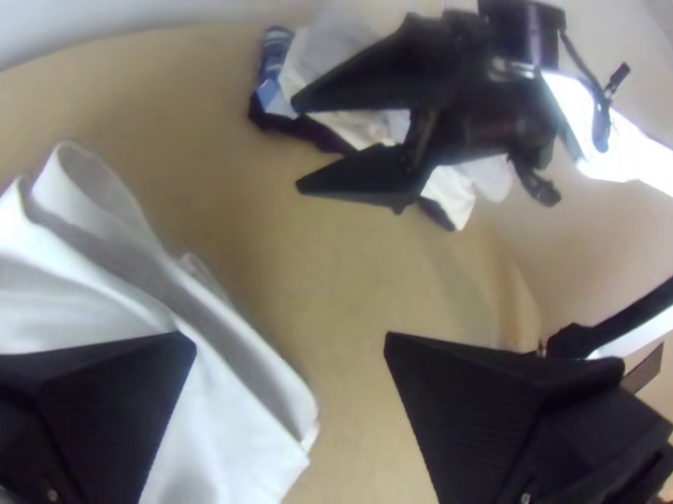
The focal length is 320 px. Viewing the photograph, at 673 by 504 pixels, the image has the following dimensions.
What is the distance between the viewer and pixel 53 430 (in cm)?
3.2

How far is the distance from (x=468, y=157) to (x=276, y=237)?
0.536 ft

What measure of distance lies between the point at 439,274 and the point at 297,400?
25.1 cm

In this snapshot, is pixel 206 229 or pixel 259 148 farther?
pixel 259 148

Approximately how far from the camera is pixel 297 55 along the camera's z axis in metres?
0.30

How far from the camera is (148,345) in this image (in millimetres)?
69

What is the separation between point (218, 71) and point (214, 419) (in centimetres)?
35.2

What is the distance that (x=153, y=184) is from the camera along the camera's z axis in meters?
0.22

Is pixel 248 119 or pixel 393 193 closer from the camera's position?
pixel 393 193

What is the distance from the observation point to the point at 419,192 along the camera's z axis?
0.750ft

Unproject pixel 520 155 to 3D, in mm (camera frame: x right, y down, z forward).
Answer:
(133, -68, 195)

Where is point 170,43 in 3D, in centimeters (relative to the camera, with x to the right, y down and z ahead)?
(-18.8, -25.6, 29.0)

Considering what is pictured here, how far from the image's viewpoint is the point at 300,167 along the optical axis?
1.046ft

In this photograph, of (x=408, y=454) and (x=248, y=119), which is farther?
(x=248, y=119)

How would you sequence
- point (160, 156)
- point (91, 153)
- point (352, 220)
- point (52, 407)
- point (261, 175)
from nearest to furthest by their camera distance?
1. point (52, 407)
2. point (91, 153)
3. point (160, 156)
4. point (261, 175)
5. point (352, 220)

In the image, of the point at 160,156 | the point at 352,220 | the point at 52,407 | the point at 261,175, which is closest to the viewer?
the point at 52,407

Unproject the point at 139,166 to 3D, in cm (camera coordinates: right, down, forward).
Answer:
(-15.3, -7.0, 21.4)

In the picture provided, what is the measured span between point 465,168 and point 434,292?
0.490 feet

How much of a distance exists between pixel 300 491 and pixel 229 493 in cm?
5.5

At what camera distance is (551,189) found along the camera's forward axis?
19.1cm

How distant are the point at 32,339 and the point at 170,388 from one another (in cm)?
11.9

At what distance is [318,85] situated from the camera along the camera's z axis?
134mm

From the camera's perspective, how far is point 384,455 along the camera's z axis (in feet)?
0.78
